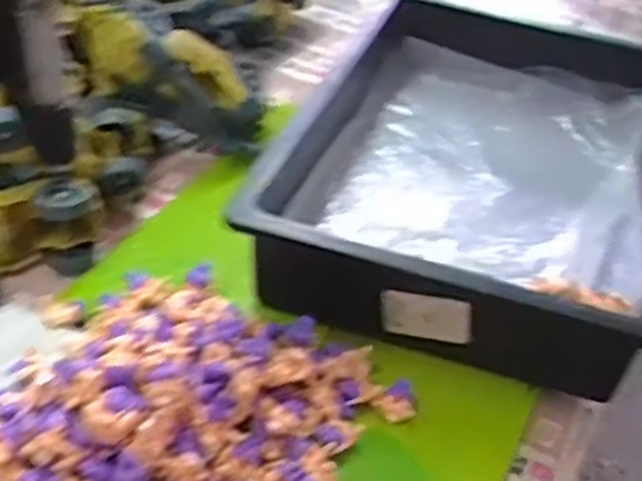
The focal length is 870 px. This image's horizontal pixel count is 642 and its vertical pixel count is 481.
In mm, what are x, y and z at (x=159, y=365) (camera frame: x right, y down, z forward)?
(-98, 77, 540)

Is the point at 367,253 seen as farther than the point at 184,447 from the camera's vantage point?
Yes

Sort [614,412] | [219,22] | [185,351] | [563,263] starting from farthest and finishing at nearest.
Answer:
[614,412]
[219,22]
[563,263]
[185,351]

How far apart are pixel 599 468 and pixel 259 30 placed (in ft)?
2.823

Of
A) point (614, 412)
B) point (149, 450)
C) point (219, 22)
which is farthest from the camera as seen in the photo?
point (614, 412)

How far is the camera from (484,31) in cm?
86.0

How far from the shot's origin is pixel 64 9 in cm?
75.8

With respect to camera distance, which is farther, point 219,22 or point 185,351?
point 219,22

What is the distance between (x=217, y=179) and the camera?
824mm

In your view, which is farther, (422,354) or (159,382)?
(422,354)

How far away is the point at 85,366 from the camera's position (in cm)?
54.0

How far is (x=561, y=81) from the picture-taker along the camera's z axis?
2.738 ft

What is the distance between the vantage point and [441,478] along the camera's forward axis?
57.2 cm

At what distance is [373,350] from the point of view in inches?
24.64

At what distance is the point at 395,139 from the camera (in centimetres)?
83.0

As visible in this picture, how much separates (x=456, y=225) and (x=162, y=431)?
0.325m

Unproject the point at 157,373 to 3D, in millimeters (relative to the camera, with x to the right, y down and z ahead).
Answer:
(-99, 81, 537)

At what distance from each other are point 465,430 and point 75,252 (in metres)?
0.332

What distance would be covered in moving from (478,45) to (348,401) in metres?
0.435

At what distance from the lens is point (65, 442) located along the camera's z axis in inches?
19.58

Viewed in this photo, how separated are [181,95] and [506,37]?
321mm

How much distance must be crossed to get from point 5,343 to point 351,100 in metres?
0.391

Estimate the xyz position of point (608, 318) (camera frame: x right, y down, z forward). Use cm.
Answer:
(18.2, 5.0, 54.4)
